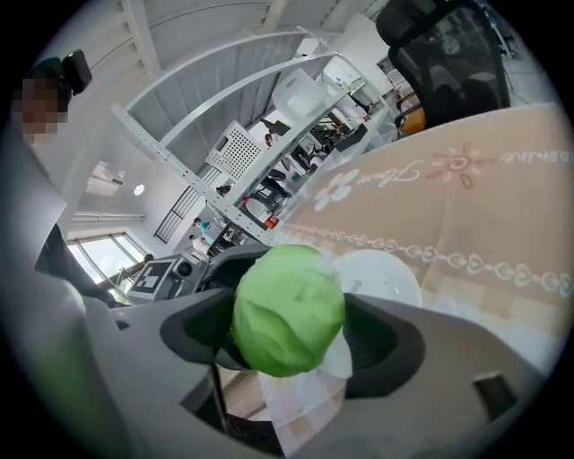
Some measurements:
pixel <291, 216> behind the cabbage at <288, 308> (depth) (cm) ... 51.1
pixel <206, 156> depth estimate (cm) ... 89.9
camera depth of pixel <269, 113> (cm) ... 114.7
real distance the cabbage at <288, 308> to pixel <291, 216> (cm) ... 51.8
